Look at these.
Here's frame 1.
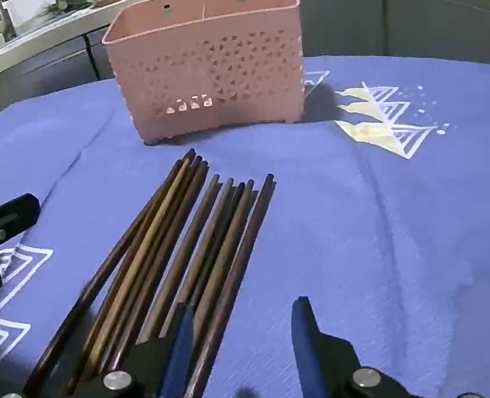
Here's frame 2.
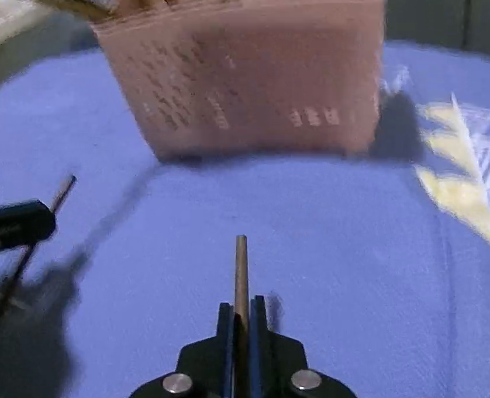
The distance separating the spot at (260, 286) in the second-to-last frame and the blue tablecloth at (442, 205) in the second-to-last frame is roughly 128 millimetres.
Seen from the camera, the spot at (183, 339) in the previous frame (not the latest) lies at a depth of 99 millimetres.
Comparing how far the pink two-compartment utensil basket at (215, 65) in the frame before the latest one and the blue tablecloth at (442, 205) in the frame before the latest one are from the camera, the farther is the pink two-compartment utensil basket.
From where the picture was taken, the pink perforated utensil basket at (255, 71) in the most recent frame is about 190 millimetres away.
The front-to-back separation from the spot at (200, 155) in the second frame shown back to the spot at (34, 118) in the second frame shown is 117 millimetres.
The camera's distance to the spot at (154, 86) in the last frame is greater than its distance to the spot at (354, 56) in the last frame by 33 millimetres.
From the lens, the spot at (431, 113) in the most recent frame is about 236 millimetres away.
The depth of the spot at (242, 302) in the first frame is 185 millimetres.
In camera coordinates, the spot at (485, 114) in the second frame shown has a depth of 227 millimetres.
